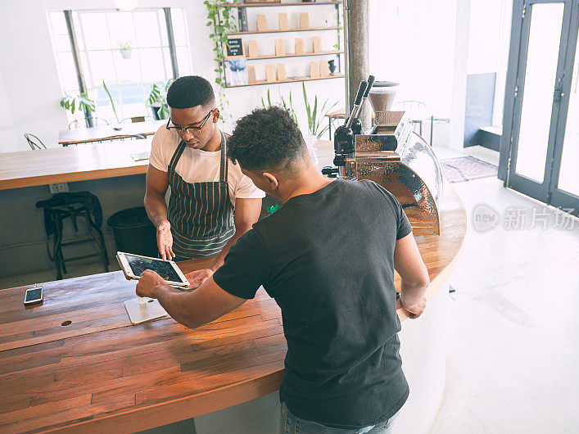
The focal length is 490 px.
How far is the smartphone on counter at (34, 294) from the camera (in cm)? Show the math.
Edge pixels: (24, 296), (43, 296)
Actual size ≈ 7.6 cm
Size in pixels = 43 − 24 = 19 px
Depth = focal length × actual size / size in pixels = 490 × 7.6 / 19 = 196.0 cm
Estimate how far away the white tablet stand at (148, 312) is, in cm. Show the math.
Edge pixels: (127, 315), (162, 307)
Actual size ≈ 13.4 cm
Size in pixels = √((162 − 127)² + (315 − 307)²) = 36 px
Depth = focal length × actual size / size in pixels = 490 × 13.4 / 36 = 182.4 cm
